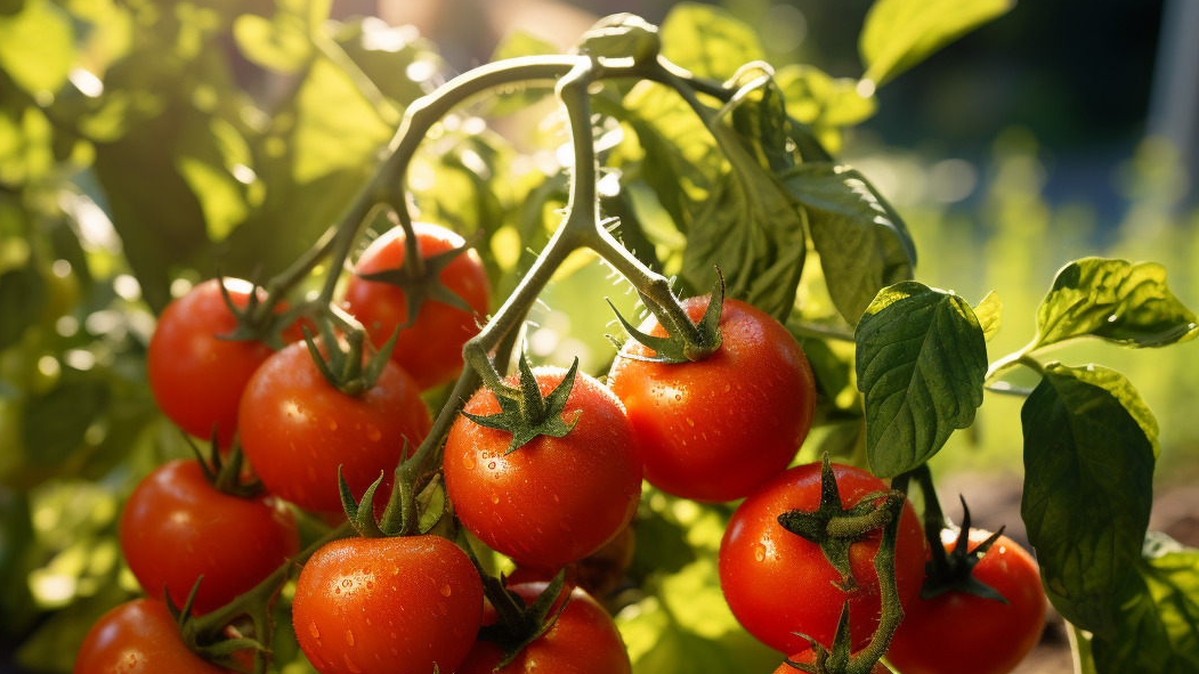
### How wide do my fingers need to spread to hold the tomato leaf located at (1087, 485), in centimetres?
It measures about 3 centimetres.

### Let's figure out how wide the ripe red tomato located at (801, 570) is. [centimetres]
Somewhere near 5 centimetres.

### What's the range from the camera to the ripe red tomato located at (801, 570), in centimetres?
38 centimetres.

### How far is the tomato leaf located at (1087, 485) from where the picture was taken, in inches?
Roughly 16 inches.

